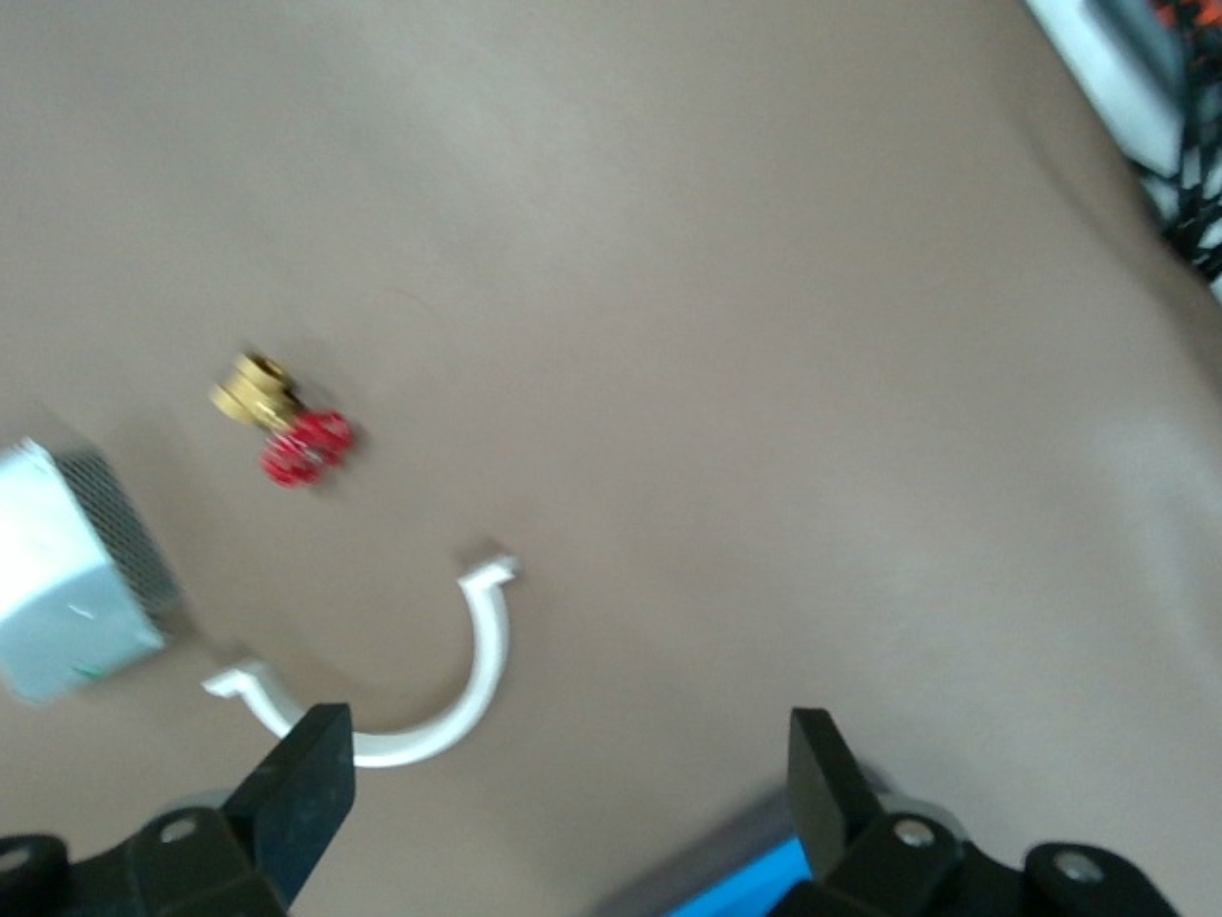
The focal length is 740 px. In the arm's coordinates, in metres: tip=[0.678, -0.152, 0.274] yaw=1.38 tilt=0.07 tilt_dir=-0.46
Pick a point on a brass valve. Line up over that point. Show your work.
Brass valve: pixel (256, 396)
Where the gripper would land: (608, 500)
Error right in the picture: about -0.194 m
Error up in the picture: about 0.067 m
Picture right, in the arm's axes = (cos(yaw), sin(yaw)) = (cos(1.38), sin(1.38)) = (0.190, 0.982)
Picture up, in the arm's axes = (-sin(yaw), cos(yaw)) = (-0.982, 0.190)
Move = error right * picture right + error up * picture up = -0.194 * (0.190, 0.982) + 0.067 * (-0.982, 0.190) = (-0.103, -0.178) m
Target = tip + move = (0.678, -0.152) + (-0.103, -0.178) = (0.575, -0.330) m
Distance to move = sqrt((-0.103)^2 + (-0.178)^2) = 0.206 m
Lined up before the move (within 0.02 m)? 0.206 >= 0.02, so no
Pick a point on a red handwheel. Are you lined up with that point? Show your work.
Red handwheel: pixel (316, 444)
Where the gripper would land: (608, 500)
Error right in the picture: about -0.157 m
Error up in the picture: about 0.041 m
Picture right, in the arm's axes = (cos(yaw), sin(yaw)) = (cos(1.38), sin(1.38)) = (0.190, 0.982)
Picture up, in the arm's axes = (-sin(yaw), cos(yaw)) = (-0.982, 0.190)
Move = error right * picture right + error up * picture up = -0.157 * (0.190, 0.982) + 0.041 * (-0.982, 0.190) = (-0.070, -0.146) m
Target = tip + move = (0.678, -0.152) + (-0.070, -0.146) = (0.608, -0.298) m
Distance to move = sqrt((-0.070)^2 + (-0.146)^2) = 0.162 m
Lined up (within 0.02 m)? 0.162 >= 0.02, so no
